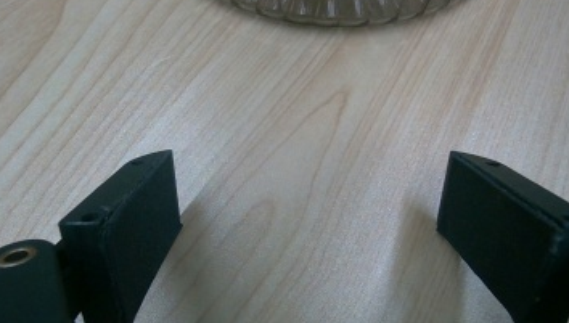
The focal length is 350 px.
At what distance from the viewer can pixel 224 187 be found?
0.351 feet

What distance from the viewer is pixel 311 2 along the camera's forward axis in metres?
0.131

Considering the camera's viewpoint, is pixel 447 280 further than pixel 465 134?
No

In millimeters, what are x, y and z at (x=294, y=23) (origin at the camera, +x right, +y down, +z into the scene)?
(4, -54, 138)

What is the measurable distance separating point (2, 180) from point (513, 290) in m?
0.140

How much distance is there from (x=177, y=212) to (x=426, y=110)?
0.088 meters

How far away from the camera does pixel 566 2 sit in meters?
0.146

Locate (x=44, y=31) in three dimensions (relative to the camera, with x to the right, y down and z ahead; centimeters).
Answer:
(-9.4, -5.1, 13.6)

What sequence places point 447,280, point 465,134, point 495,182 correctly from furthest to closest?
point 465,134 > point 447,280 > point 495,182

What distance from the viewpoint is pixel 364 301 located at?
3.63 inches

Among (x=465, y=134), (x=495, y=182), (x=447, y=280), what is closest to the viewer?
(x=495, y=182)

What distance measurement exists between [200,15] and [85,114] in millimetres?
59

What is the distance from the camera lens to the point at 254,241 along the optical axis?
3.91 inches

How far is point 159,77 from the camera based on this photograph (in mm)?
126

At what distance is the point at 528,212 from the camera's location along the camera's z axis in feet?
0.210

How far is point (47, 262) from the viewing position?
5.6 centimetres

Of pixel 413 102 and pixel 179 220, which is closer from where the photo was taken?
pixel 179 220

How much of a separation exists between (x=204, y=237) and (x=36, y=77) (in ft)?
0.292

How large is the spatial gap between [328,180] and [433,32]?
7.8 cm

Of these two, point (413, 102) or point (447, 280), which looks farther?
point (413, 102)

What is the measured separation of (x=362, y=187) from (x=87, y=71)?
0.348 ft

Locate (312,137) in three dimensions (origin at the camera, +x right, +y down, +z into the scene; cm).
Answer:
(0.9, -0.8, 11.5)

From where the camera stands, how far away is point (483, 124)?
0.389 feet
